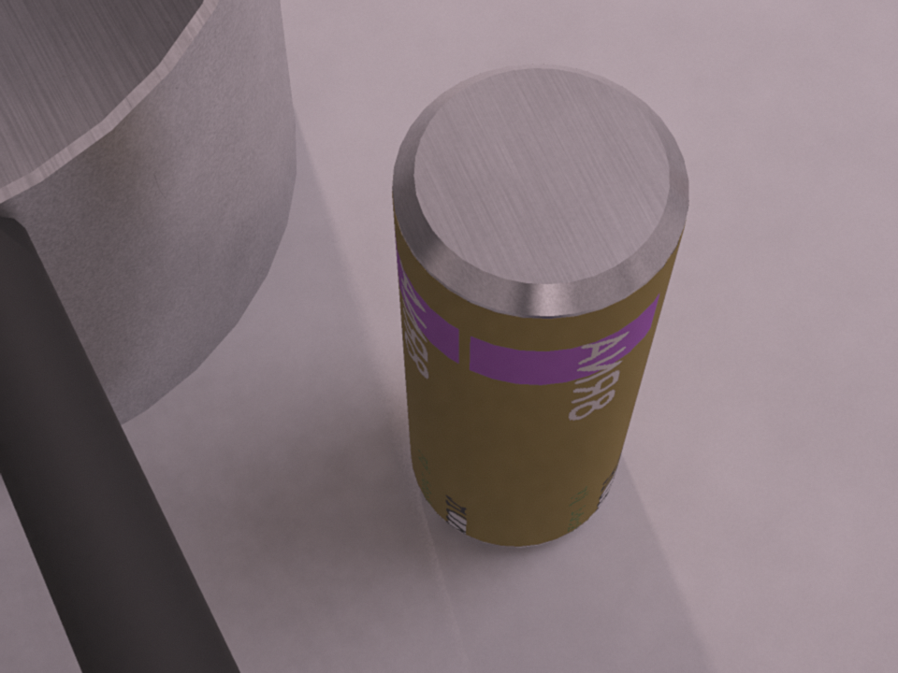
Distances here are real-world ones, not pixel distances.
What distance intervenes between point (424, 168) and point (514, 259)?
0.02m

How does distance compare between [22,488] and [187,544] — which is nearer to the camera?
[22,488]

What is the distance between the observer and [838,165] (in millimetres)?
414

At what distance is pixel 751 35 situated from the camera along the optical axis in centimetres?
43.4

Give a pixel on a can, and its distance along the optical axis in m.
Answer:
(530, 292), 0.245 m

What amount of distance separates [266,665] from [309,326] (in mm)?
92

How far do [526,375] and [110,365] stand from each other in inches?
4.97

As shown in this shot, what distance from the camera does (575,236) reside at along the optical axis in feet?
0.82

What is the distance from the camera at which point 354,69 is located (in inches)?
16.90

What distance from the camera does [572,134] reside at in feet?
0.85

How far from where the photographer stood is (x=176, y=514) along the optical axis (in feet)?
1.21

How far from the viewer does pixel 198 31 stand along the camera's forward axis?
11.50 inches

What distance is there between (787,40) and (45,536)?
0.29 meters

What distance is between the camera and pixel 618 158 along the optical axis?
0.26 meters

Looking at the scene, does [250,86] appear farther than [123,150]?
Yes

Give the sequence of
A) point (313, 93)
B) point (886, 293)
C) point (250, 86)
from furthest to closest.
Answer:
point (313, 93)
point (886, 293)
point (250, 86)

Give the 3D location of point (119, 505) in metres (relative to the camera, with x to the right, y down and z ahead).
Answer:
(-0.054, 0.027, 0.235)

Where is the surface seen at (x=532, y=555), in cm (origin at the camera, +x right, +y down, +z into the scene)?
(2.1, 5.5, 36.2)
